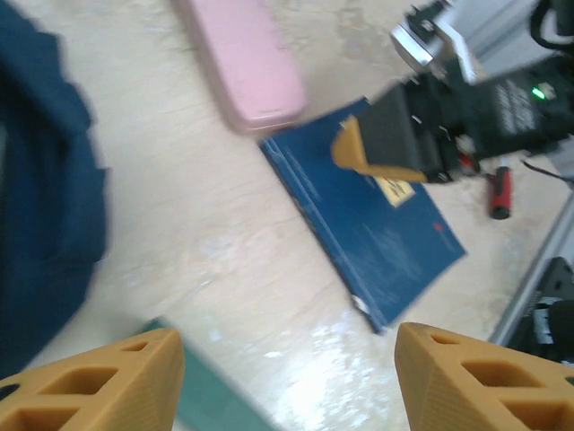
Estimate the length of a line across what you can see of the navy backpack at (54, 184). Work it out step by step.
Real size ≈ 17.0 cm
Opposite edges: (54, 35), (54, 337)
Apparent size = 337 - 35 = 302 px
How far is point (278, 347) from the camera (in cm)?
24.7
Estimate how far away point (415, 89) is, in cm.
21.5
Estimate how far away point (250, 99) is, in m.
0.277
